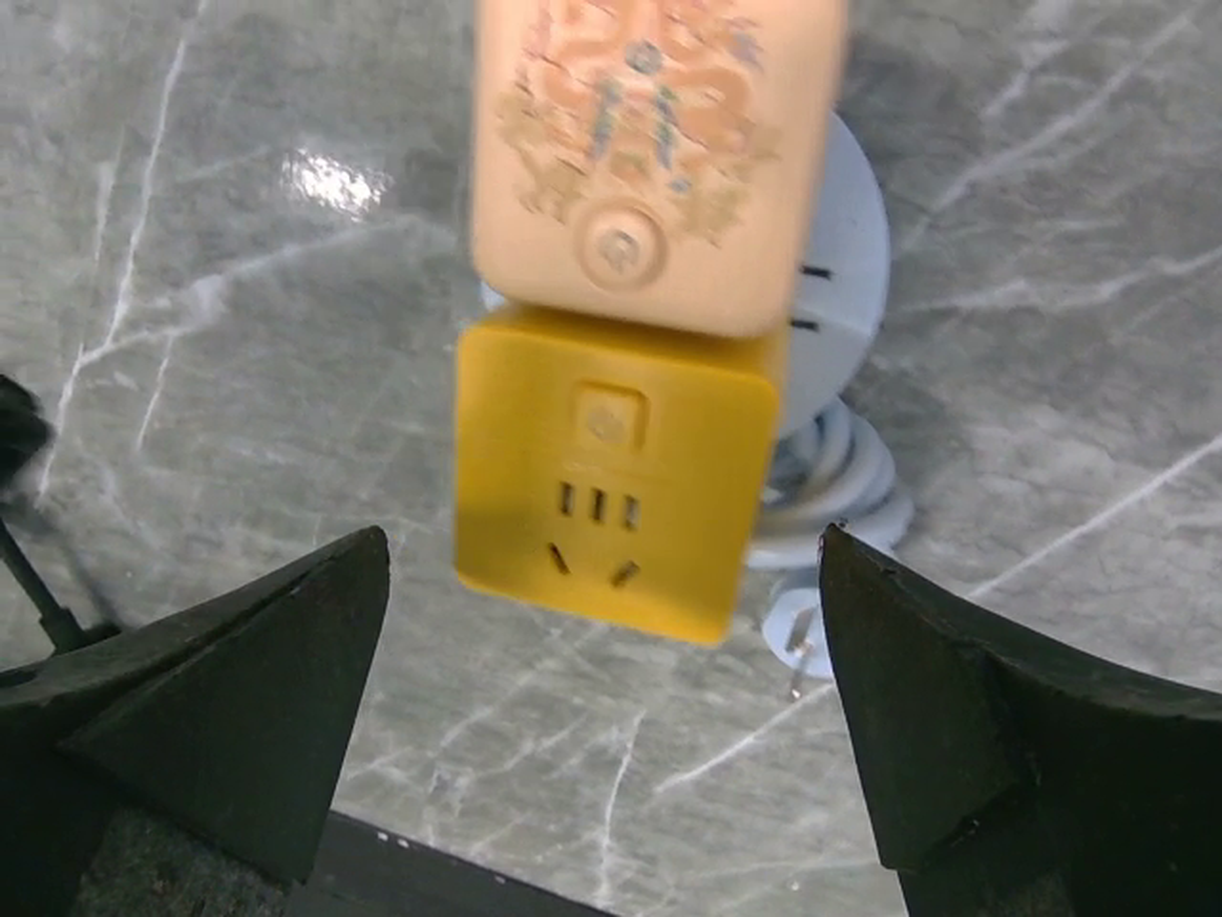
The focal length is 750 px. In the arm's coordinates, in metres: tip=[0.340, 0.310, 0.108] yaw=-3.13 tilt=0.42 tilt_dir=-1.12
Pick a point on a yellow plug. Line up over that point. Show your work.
Yellow plug: pixel (613, 440)
Spot straight below the gripper: (599, 548)
Error right in the image ≈ 0.003 m
Error up in the image ≈ 0.025 m
Image right, in the arm's axes = (cos(yaw), sin(yaw)) = (cos(-3.13), sin(-3.13)) = (-1.000, -0.012)
Image up, in the arm's axes = (-sin(yaw), cos(yaw)) = (0.012, -1.000)
Move = error right × image right + error up × image up = 0.003 × (-1.000, -0.012) + 0.025 × (0.012, -1.000) = (-0.003, -0.025) m
Goal = tip + move = (0.340, 0.310) + (-0.003, -0.025) = (0.337, 0.285) m
Length of the move = √((-0.003)² + (-0.025)²) = 0.025 m
Lined up already (within 0.02 m)? 0.025 ≥ 0.02, so no
